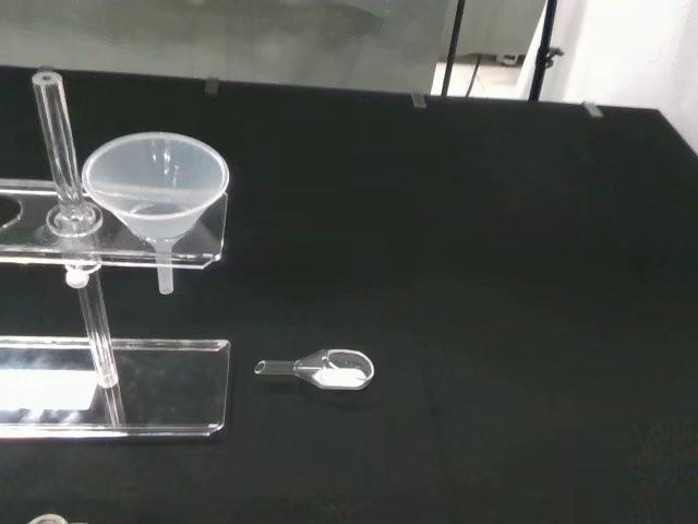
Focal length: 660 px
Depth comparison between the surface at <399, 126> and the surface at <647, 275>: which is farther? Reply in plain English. The surface at <399, 126>.
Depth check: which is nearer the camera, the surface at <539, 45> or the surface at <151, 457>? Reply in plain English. Going with the surface at <151, 457>.
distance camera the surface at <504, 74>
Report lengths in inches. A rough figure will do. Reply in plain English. That's 104 inches.
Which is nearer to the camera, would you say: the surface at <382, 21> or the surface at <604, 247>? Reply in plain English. I'd say the surface at <604, 247>.
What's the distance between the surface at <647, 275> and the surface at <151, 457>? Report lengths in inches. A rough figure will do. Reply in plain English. 22 inches
